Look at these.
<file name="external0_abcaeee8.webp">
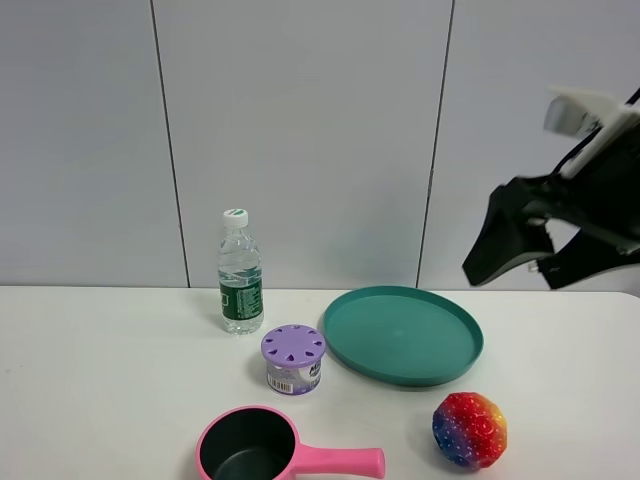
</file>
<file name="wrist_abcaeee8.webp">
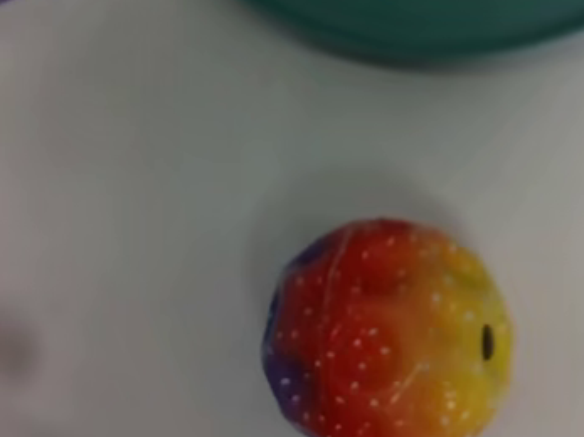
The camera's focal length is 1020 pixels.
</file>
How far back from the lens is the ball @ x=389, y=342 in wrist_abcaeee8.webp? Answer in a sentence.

The ball @ x=389, y=342 in wrist_abcaeee8.webp lies at roughly 25.6 centimetres from the camera.

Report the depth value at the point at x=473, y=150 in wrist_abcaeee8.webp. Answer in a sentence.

The z-distance from the camera to the point at x=473, y=150 in wrist_abcaeee8.webp is 32.2 centimetres.

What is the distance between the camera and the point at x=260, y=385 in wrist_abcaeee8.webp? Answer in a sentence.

The z-distance from the camera to the point at x=260, y=385 in wrist_abcaeee8.webp is 32.5 centimetres.

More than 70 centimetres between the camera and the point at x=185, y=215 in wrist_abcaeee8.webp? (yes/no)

No

